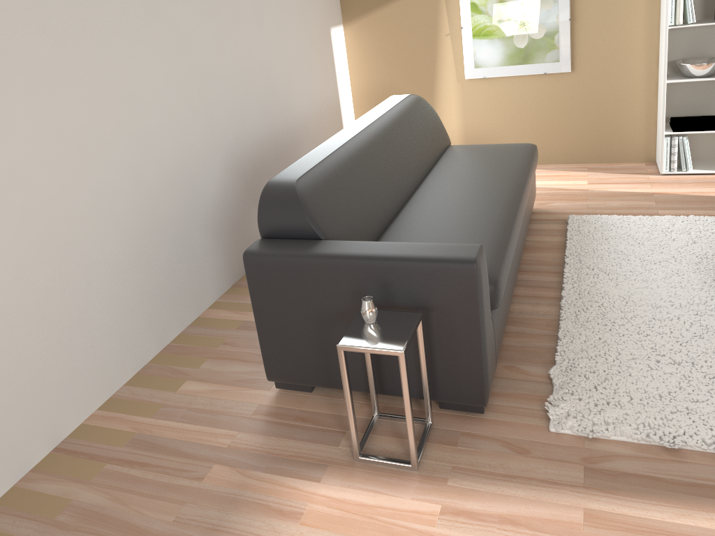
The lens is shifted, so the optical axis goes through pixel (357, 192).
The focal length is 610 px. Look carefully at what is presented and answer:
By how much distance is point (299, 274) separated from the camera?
90.4 inches

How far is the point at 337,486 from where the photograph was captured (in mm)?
2042

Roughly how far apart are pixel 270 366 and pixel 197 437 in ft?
1.24

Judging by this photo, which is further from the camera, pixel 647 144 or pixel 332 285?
pixel 647 144

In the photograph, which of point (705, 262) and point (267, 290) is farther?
point (705, 262)

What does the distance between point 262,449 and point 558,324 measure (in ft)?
4.63

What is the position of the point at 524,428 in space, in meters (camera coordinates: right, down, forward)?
(0.60, 0.84, 2.19)

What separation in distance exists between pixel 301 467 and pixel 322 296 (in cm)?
59

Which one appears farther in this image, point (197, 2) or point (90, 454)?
point (197, 2)

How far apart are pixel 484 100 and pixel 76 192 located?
342 cm

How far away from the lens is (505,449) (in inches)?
82.9

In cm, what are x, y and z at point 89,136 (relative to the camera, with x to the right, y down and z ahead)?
(-113, -23, 258)

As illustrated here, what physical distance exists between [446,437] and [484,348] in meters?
0.35

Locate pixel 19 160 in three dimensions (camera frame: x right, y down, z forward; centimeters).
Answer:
(-125, -11, 226)

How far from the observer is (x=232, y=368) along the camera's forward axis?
2784 millimetres

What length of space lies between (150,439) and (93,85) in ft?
4.80

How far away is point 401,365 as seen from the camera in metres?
1.94

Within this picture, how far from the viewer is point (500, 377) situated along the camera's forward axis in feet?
8.13

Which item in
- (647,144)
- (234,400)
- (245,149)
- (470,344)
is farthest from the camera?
(647,144)

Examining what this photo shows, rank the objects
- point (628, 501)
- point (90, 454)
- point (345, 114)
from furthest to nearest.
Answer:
point (345, 114) > point (90, 454) > point (628, 501)

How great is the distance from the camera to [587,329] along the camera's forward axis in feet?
8.75

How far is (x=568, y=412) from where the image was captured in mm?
2213

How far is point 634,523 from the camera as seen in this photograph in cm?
177
